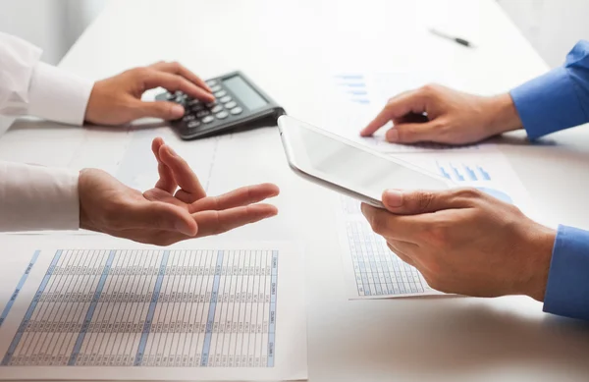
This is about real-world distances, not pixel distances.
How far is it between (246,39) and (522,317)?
0.81 meters

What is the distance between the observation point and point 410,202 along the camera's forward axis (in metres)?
0.61

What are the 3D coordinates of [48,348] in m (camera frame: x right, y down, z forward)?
(-0.23, 0.15, 0.57)

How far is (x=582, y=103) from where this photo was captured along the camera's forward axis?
90cm

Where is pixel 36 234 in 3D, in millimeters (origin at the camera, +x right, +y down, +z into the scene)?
(-309, 52, 717)

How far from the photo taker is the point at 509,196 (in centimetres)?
78

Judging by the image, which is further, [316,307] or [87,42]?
[87,42]

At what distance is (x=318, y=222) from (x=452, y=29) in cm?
69

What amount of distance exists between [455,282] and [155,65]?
0.62 metres

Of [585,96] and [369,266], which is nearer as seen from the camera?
[369,266]

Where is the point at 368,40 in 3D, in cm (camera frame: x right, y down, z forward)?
(15, -30, 121)

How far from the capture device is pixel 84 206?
65 cm

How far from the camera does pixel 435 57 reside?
1144 mm

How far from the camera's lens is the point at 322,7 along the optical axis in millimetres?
1360

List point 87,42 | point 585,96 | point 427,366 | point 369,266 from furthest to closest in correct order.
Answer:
1. point 87,42
2. point 585,96
3. point 369,266
4. point 427,366

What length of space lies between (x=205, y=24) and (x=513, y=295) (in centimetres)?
90

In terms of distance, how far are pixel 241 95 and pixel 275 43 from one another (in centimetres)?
28

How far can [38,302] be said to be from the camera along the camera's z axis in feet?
2.04

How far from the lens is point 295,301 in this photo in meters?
0.63

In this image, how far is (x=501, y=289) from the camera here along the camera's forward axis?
0.61m

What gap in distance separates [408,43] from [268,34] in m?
0.29

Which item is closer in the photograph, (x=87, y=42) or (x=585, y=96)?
(x=585, y=96)

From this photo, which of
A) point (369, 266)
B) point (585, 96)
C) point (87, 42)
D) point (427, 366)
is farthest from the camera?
point (87, 42)
